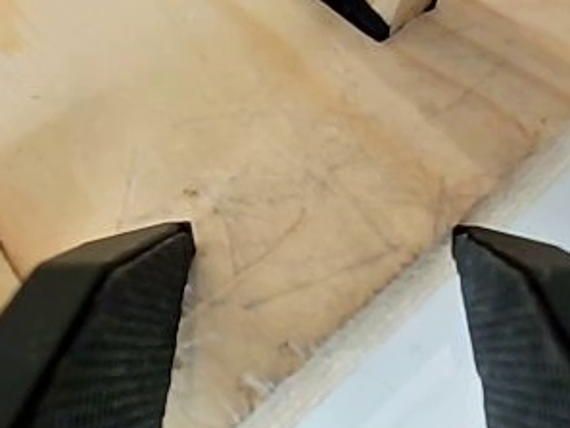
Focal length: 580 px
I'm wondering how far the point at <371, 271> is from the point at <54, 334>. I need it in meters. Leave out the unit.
0.053
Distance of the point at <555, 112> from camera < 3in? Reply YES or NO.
NO.
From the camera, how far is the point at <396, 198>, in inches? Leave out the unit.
4.1
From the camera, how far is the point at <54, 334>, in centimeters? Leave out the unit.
6.4
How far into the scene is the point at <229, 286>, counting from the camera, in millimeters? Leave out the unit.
104
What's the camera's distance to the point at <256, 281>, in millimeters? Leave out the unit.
103
